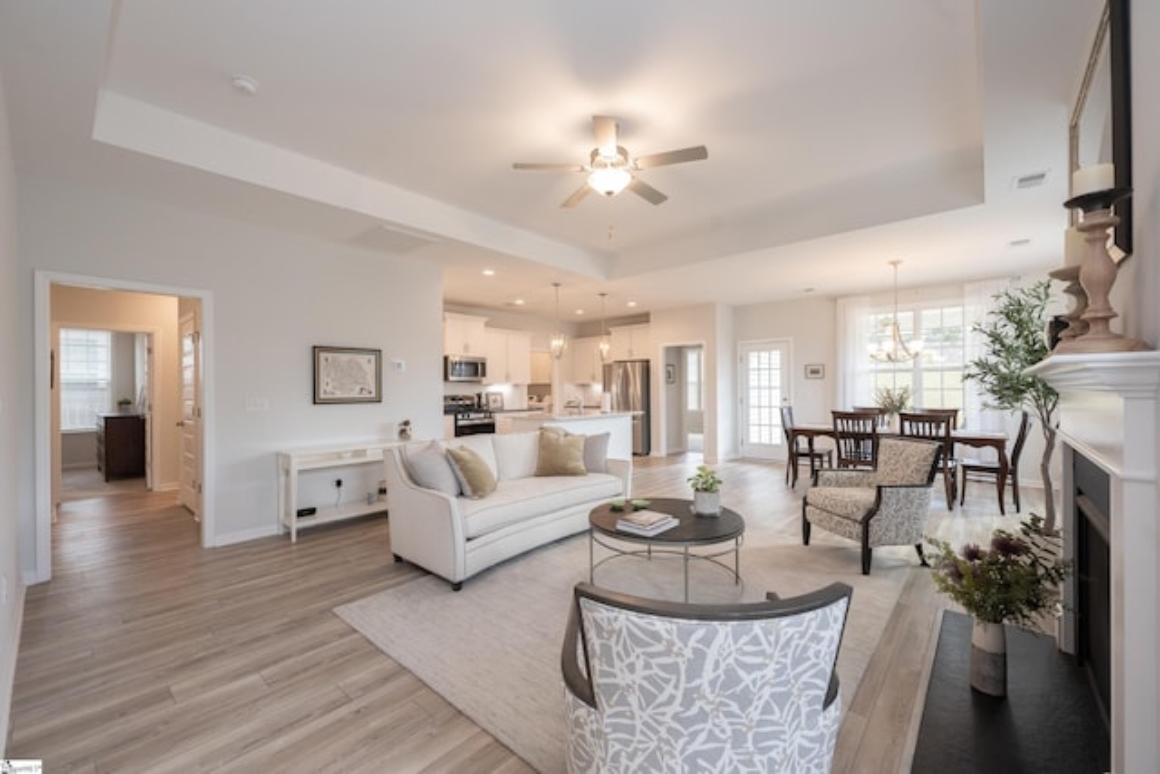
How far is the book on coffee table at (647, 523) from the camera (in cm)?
291.9
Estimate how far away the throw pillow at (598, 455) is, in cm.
465.2
